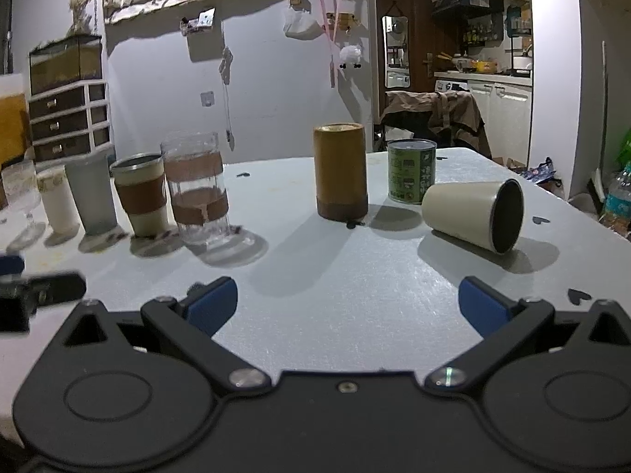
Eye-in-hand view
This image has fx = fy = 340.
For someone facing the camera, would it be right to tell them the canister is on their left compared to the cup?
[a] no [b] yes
[a]
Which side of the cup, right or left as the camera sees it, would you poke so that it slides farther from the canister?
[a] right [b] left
[b]
